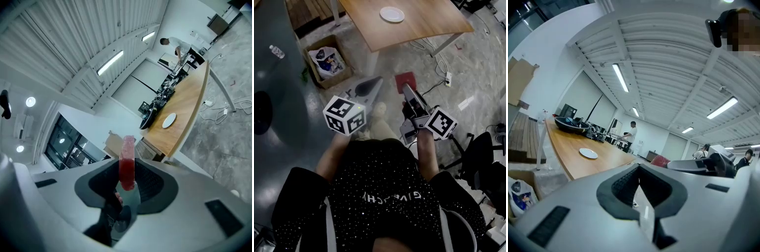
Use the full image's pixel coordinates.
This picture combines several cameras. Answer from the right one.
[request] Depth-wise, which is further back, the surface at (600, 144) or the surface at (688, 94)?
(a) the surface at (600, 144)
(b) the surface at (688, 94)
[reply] (b)
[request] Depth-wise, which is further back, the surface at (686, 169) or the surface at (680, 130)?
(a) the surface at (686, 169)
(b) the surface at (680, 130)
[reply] (b)
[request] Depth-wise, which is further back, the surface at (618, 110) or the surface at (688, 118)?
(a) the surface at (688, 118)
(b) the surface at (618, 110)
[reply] (b)
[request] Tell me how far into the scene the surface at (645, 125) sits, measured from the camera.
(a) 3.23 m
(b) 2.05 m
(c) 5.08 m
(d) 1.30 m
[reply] (c)
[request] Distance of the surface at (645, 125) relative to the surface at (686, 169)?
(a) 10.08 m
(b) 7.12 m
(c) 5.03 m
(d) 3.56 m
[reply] (c)
